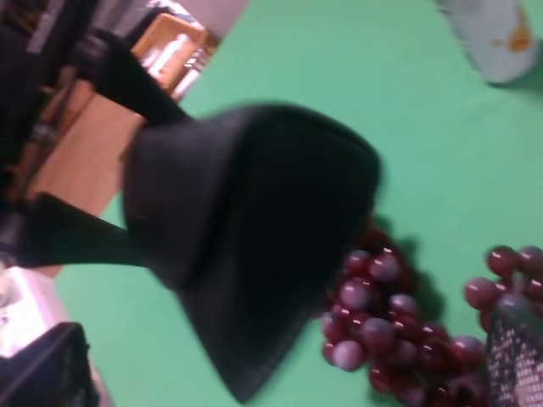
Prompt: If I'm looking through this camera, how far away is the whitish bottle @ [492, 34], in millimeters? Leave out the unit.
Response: 365

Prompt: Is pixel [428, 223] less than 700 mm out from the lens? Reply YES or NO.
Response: YES

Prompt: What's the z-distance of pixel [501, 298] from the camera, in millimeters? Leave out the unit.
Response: 283

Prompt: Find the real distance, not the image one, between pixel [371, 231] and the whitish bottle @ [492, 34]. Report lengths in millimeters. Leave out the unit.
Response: 164

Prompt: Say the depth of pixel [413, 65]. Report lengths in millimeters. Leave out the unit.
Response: 483

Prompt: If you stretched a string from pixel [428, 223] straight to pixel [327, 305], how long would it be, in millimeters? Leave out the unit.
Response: 100

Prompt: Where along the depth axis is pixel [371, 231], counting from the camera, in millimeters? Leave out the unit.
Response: 366

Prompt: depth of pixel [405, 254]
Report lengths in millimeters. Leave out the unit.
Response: 380

